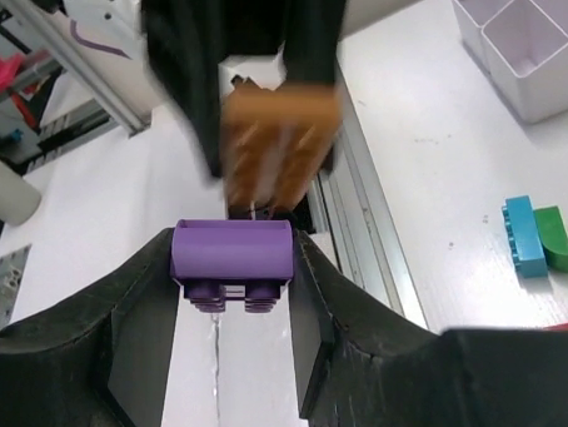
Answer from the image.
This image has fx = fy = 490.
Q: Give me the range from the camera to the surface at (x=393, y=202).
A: I'd say 543 millimetres.
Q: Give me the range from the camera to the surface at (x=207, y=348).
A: I'd say 543 millimetres.
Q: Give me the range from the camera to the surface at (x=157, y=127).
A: I'd say 844 millimetres.
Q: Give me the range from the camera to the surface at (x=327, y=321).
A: I'd say 81 millimetres.
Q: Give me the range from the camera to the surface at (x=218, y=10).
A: I'd say 156 millimetres.
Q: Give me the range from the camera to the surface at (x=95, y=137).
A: I'd say 925 millimetres.
